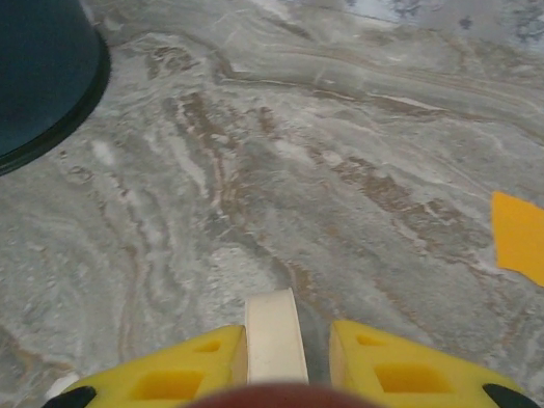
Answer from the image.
is the camera less than 20 inches away from the spot at (322, 182)
Yes or no? Answer: yes
Work out how far the spot at (219, 358) is from the camera's viewpoint. Roughly is fine. Answer: approximately 3 inches
Say the depth of the spot at (191, 309). Roughly is fine. Answer: approximately 10 inches
